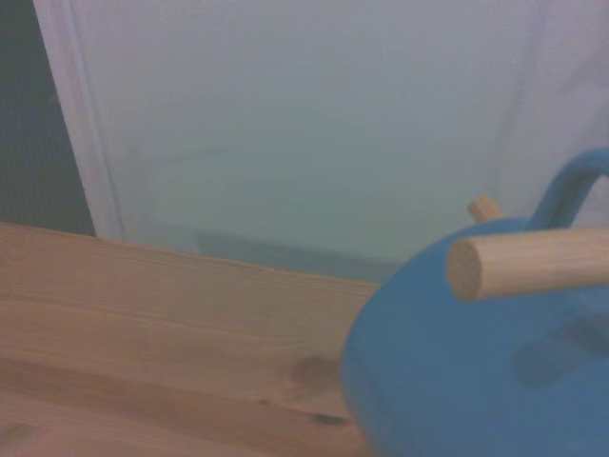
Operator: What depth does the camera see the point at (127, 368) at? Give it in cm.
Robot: 44.1 cm.
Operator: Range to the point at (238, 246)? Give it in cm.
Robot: 92.3 cm.
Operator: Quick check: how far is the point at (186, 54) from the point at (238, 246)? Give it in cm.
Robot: 32.2 cm.
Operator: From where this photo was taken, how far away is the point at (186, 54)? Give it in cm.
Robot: 70.7 cm.
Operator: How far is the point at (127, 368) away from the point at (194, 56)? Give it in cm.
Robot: 41.1 cm.
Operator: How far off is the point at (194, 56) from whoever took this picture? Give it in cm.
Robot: 70.7 cm.
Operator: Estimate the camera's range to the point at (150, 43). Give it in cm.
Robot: 70.5 cm.
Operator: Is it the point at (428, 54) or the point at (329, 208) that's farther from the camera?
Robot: The point at (329, 208).
